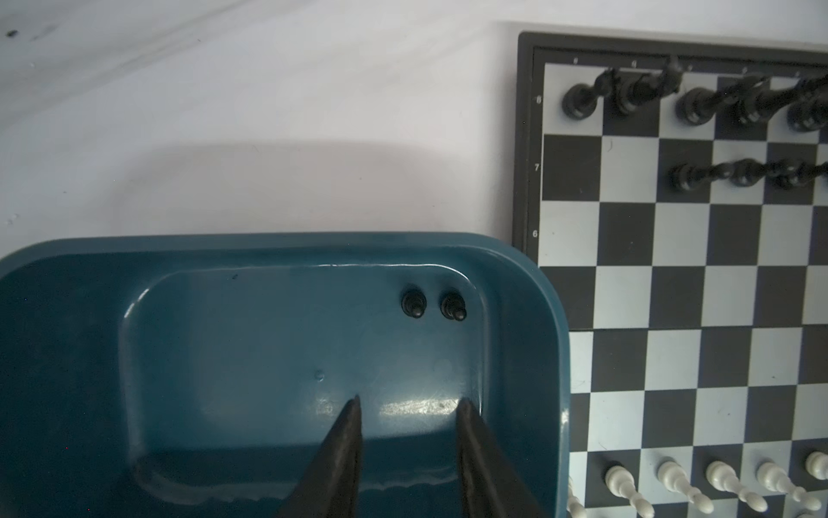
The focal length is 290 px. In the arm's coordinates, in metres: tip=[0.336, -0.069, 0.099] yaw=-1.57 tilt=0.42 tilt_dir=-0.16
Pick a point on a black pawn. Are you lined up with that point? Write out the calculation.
Black pawn: at (579, 103)
Going straight down, the gripper lands at: (396, 331)
Gap right in the picture ~ 0.099 m
Gap up in the picture ~ 0.124 m
Picture right, in the arm's axes = (cos(yaw), sin(yaw)) = (cos(-1.57), sin(-1.57)) = (0.001, -1.000)
Picture up, in the arm's axes = (-sin(yaw), cos(yaw)) = (1.000, 0.001)
Move = gap right * picture right + gap up * picture up = 0.099 * (0.001, -1.000) + 0.124 * (1.000, 0.001) = (0.124, -0.099) m
Target = tip + move = (0.336, -0.069) + (0.124, -0.099) = (0.460, -0.168) m
Distance to move = sqrt(0.124**2 + (-0.099)**2) = 0.159 m
Lined up (within 0.02 m)? 0.159 >= 0.02, so no
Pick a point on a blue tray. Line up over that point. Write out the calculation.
Blue tray: at (188, 353)
Going straight down, the gripper lands at: (396, 331)
Gap right in the picture ~ -0.125 m
Gap up in the picture ~ -0.010 m
Picture right, in the arm's axes = (cos(yaw), sin(yaw)) = (cos(-1.57), sin(-1.57)) = (0.001, -1.000)
Picture up, in the arm's axes = (-sin(yaw), cos(yaw)) = (1.000, 0.001)
Move = gap right * picture right + gap up * picture up = -0.125 * (0.001, -1.000) + (-0.010) * (1.000, 0.001) = (-0.010, 0.125) m
Target = tip + move = (0.336, -0.069) + (-0.010, 0.125) = (0.326, 0.056) m
Distance to move = sqrt((-0.010)**2 + 0.125**2) = 0.125 m
Lined up already (within 0.02 m)? 0.125 >= 0.02, so no
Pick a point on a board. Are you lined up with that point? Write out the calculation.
Board: at (688, 279)
Going straight down, the gripper lands at: (396, 331)
Gap right in the picture ~ 0.179 m
Gap up in the picture ~ 0.032 m
Picture right, in the arm's axes = (cos(yaw), sin(yaw)) = (cos(-1.57), sin(-1.57)) = (0.001, -1.000)
Picture up, in the arm's axes = (-sin(yaw), cos(yaw)) = (1.000, 0.001)
Move = gap right * picture right + gap up * picture up = 0.179 * (0.001, -1.000) + 0.032 * (1.000, 0.001) = (0.032, -0.179) m
Target = tip + move = (0.336, -0.069) + (0.032, -0.179) = (0.368, -0.248) m
Distance to move = sqrt(0.032**2 + (-0.179)**2) = 0.182 m
Lined up (within 0.02 m)? 0.182 >= 0.02, so no
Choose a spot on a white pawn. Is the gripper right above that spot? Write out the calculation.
White pawn: at (619, 479)
Going straight down, the gripper lands at: (396, 331)
Gap right in the picture ~ 0.135 m
Gap up in the picture ~ -0.082 m
Picture right, in the arm's axes = (cos(yaw), sin(yaw)) = (cos(-1.57), sin(-1.57)) = (0.001, -1.000)
Picture up, in the arm's axes = (-sin(yaw), cos(yaw)) = (1.000, 0.001)
Move = gap right * picture right + gap up * picture up = 0.135 * (0.001, -1.000) + (-0.082) * (1.000, 0.001) = (-0.082, -0.135) m
Target = tip + move = (0.336, -0.069) + (-0.082, -0.135) = (0.254, -0.204) m
Distance to move = sqrt((-0.082)**2 + (-0.135)**2) = 0.158 m
Lined up (within 0.02 m)? 0.158 >= 0.02, so no
